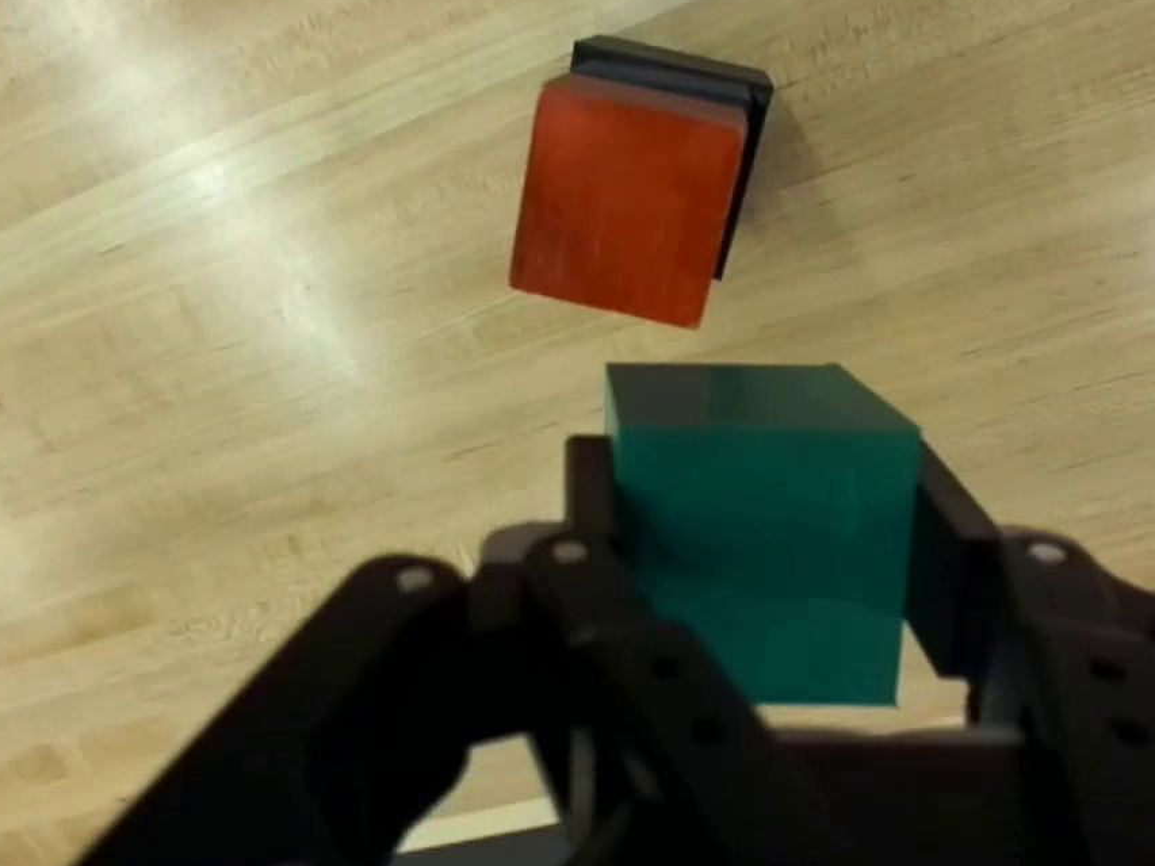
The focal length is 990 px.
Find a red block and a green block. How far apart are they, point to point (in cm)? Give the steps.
Red block: pixel (639, 150), depth ≈ 23.0 cm
Green block: pixel (765, 455), depth ≈ 14.5 cm
Offset across the image ≈ 6.6 cm
Depth offset = 23.0 - 14.5 = 8.5 cm
Distance = √(offset across the image² + depth offset²) = √(6.6² + 8.5²) = 10.8 cm
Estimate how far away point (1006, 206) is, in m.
0.382
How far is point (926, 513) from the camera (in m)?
0.144
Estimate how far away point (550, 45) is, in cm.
38.9
